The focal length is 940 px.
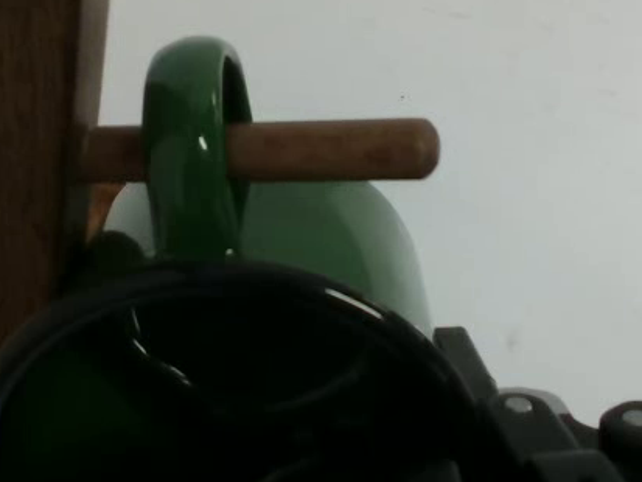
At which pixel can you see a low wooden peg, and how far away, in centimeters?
[352, 150], 14.2 centimeters

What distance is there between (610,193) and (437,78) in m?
0.083

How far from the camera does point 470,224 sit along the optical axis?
13.96 inches

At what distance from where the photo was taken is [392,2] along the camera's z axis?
402 millimetres

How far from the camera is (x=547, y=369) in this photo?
33.1 centimetres

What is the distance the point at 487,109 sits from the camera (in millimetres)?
388

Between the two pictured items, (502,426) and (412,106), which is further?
(412,106)

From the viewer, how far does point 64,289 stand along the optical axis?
0.524ft

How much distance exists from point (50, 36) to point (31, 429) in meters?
0.072

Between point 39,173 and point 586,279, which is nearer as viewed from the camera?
point 39,173

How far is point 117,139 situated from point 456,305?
20.7cm

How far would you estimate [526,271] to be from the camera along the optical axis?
0.351 metres

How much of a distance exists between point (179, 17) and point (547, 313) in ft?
0.580

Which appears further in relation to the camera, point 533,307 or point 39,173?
point 533,307

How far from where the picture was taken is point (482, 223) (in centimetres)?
35.6

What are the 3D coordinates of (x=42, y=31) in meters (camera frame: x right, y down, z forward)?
(-0.033, -0.025, 0.111)

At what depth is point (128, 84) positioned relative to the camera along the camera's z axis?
33.9 centimetres

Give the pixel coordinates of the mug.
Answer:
(324, 243)

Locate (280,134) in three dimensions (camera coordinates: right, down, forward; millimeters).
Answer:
(-6, -17, 146)
